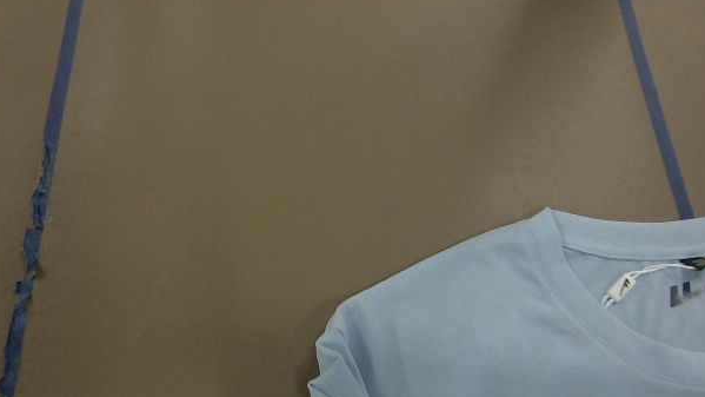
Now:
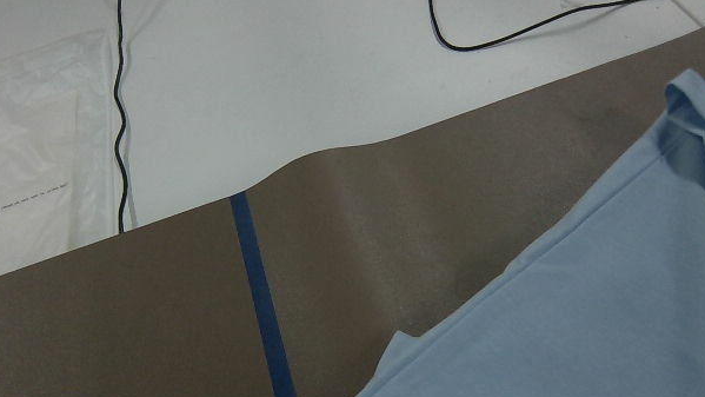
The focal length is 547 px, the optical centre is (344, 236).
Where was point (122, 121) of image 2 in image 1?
out of view
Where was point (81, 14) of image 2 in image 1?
out of view
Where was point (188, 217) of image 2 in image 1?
out of view
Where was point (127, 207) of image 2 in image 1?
out of view
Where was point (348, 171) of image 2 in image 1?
out of view
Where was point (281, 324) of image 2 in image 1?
[82, 10]
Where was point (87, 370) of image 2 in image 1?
out of view
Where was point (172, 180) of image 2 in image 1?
out of view
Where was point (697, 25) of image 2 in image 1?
out of view
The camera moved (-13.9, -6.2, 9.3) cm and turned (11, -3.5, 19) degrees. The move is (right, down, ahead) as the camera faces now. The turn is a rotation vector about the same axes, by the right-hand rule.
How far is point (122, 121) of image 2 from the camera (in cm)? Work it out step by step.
Match in image 1: out of view, so can't triangulate
Depth by eye ≈ 53.9 cm
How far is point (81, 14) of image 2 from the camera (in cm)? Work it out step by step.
Match in image 1: out of view, so can't triangulate
Depth by eye ≈ 65.1 cm
